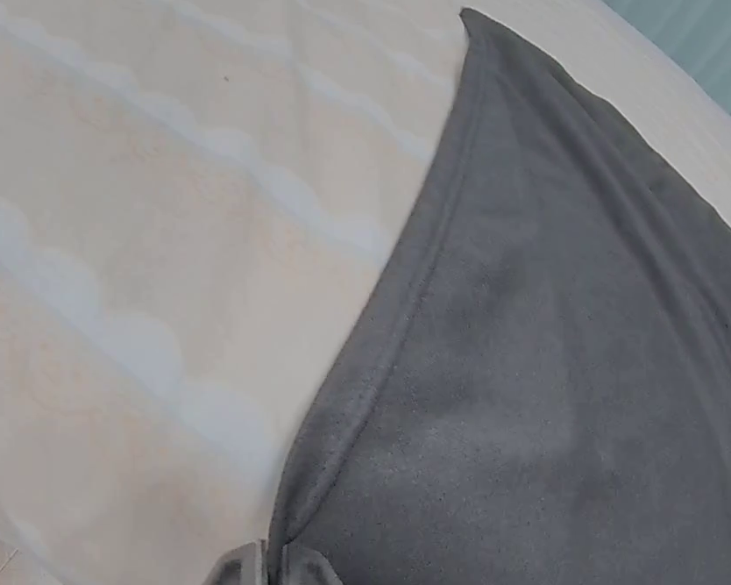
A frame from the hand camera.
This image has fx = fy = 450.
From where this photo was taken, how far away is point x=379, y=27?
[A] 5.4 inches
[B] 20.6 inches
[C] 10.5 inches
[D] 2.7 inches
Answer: C
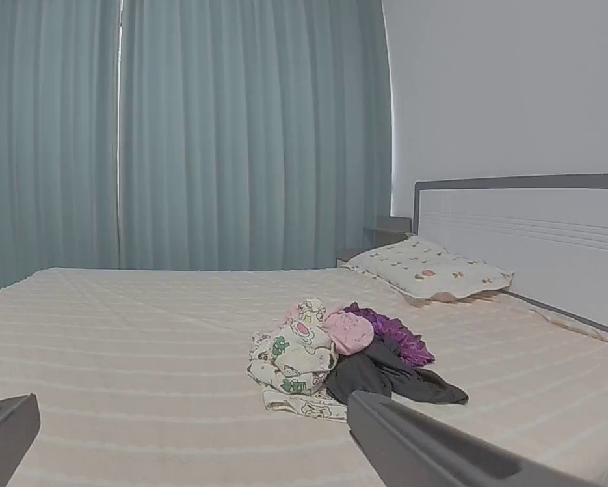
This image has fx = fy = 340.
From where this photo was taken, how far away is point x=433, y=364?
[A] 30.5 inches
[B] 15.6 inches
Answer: A
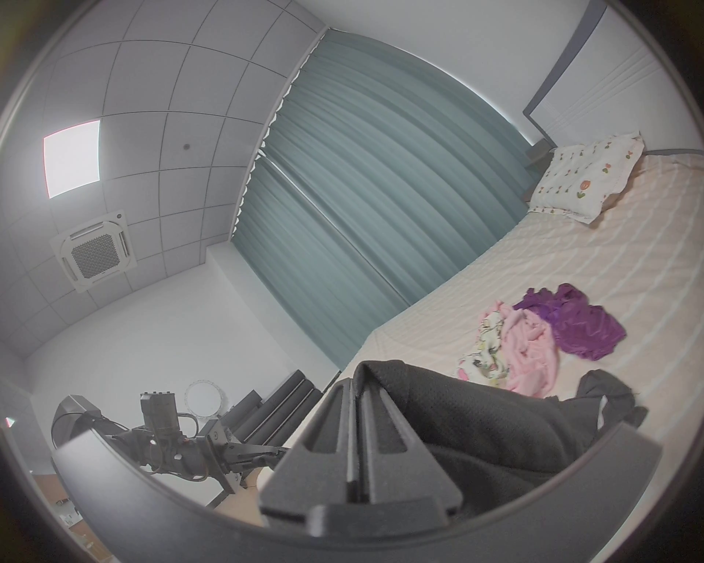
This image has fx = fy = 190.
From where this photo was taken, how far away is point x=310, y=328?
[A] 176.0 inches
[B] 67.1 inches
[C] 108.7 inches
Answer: C
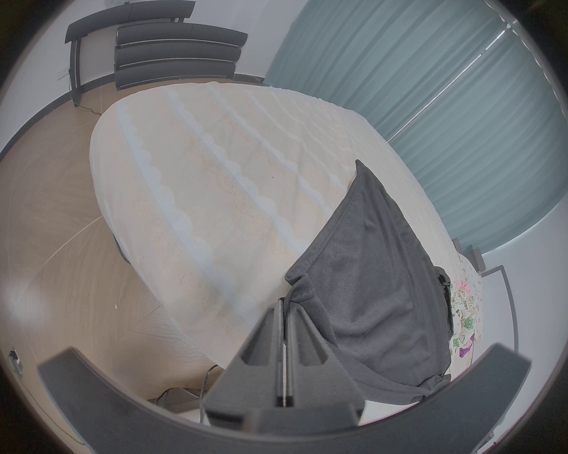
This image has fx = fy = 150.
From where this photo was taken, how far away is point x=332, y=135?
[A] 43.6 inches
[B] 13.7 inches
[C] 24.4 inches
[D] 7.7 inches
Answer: B
